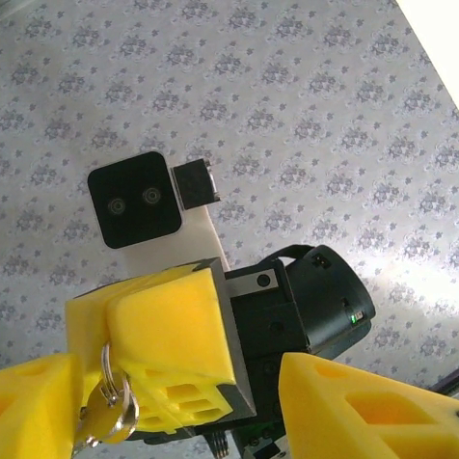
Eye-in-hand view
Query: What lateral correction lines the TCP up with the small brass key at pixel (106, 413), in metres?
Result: left 0.017
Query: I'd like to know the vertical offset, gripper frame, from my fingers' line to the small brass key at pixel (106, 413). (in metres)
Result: down 0.003
